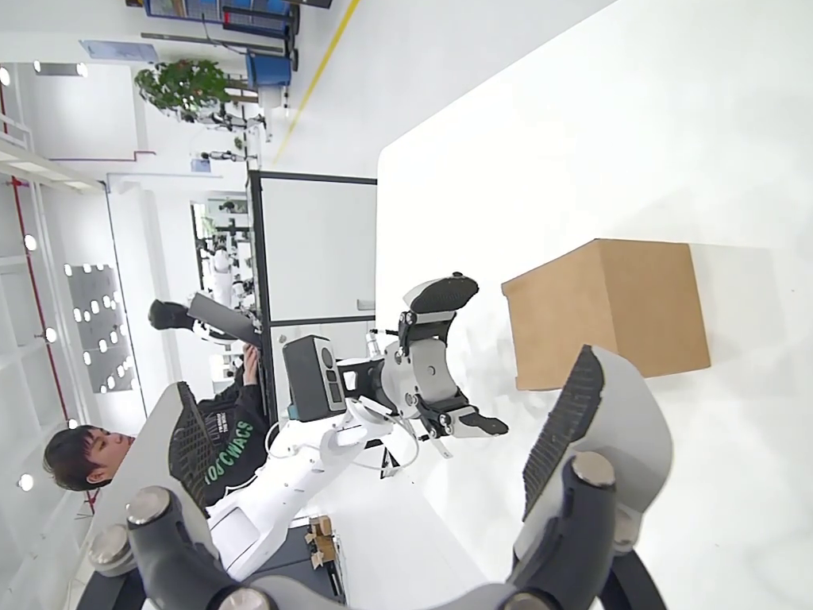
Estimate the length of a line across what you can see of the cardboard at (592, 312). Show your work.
Physical span ≈ 11.9 cm
Endpoints: (511, 325), (698, 297)
Span in pixels = √((698 - 511)² + (325 - 297)²) = 189 px
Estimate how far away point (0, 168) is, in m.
4.593
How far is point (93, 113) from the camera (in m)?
4.978
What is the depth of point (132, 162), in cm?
503.0
